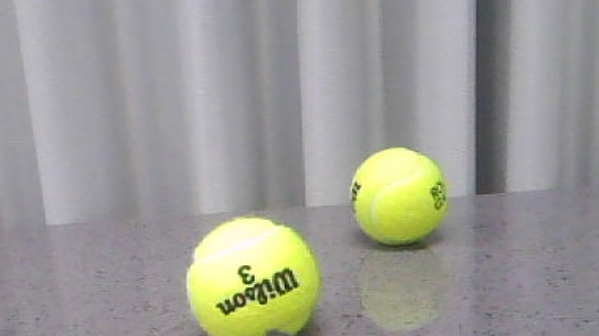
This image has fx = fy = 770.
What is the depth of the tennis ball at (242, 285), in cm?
39.1
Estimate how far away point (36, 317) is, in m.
0.471
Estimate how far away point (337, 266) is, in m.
0.519
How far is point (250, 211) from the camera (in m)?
0.691
